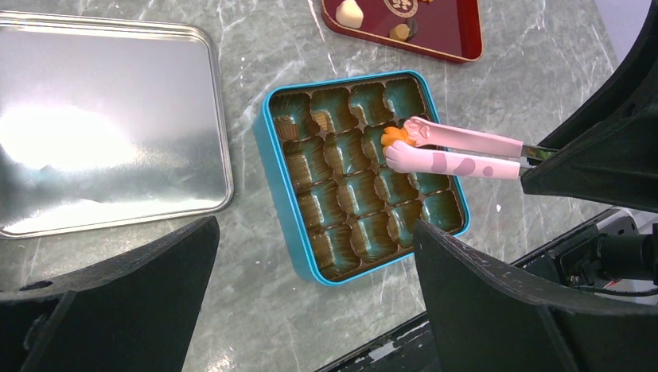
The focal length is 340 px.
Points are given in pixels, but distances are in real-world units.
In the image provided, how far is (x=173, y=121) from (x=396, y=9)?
0.32 metres

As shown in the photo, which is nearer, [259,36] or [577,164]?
[577,164]

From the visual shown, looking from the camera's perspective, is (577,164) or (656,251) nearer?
(577,164)

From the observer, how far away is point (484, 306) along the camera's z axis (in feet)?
0.27

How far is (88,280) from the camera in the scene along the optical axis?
7.9 cm

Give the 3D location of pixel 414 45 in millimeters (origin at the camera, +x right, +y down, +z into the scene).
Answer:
(107, -177, 431)

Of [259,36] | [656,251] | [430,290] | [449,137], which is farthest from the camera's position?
[656,251]

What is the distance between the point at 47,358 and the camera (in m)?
0.06

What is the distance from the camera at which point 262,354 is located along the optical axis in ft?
1.03

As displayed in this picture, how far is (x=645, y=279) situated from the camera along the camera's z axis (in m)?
0.45

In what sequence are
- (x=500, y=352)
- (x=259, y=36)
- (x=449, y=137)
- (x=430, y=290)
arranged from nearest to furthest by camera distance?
(x=500, y=352), (x=430, y=290), (x=449, y=137), (x=259, y=36)

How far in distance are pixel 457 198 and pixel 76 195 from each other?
35.5 cm

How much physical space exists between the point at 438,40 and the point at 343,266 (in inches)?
13.39

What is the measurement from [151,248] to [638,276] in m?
0.60

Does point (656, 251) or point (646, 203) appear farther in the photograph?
point (656, 251)

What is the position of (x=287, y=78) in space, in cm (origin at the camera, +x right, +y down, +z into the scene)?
(-4.5, -11.8, 37.5)

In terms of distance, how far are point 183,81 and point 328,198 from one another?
0.18m

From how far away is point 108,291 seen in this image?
0.08 metres

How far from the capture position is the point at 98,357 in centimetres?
7.3

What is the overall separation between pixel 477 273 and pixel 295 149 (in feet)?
0.89

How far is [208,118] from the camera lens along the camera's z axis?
0.33m

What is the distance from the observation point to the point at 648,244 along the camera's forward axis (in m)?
0.45

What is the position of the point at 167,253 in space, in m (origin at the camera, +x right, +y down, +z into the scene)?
(-0.049, 0.020, 0.103)
